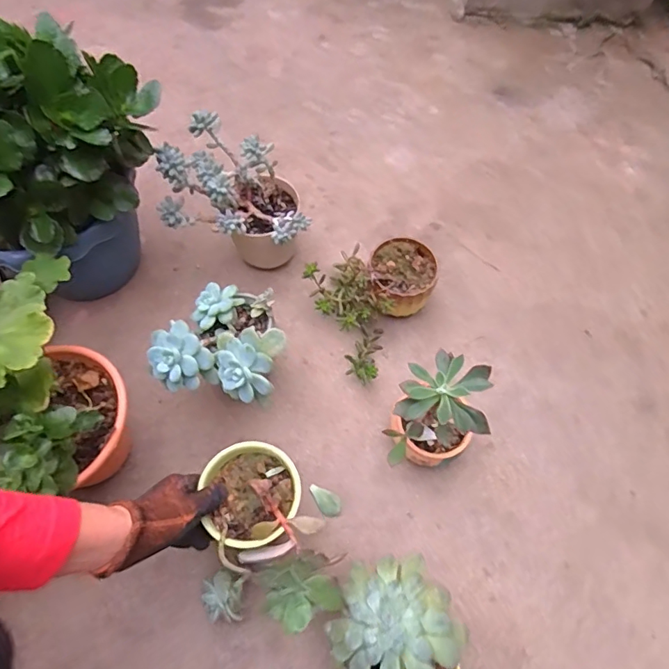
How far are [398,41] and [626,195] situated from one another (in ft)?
1.874

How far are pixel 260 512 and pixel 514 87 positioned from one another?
947 millimetres

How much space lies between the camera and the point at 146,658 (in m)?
0.533

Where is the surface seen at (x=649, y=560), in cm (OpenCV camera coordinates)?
(38.5, 27.7, 58.8)

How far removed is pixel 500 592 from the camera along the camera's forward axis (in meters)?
0.561

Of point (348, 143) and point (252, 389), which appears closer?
point (252, 389)

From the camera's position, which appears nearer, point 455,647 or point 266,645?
point 455,647

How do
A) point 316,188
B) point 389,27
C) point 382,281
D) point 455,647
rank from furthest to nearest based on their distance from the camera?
1. point 389,27
2. point 316,188
3. point 382,281
4. point 455,647

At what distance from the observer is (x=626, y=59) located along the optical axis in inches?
40.44

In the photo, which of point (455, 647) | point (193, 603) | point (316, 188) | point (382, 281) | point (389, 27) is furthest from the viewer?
point (389, 27)

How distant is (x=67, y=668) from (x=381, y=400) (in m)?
0.472

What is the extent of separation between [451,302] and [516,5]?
78.1 cm

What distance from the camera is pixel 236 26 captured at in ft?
3.378

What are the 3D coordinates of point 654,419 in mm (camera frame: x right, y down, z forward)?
(445, 119, 670)

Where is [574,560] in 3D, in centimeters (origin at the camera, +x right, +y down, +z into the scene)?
(28.9, 27.2, 58.1)

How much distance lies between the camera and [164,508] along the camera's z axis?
445mm

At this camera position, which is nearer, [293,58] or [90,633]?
[90,633]

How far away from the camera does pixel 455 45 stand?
1041 mm

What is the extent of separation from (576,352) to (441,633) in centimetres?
45.3

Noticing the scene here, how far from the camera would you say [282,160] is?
84.9 centimetres

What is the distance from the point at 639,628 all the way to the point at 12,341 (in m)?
0.710

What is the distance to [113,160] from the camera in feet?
1.892

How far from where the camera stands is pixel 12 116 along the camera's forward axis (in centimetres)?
47.0
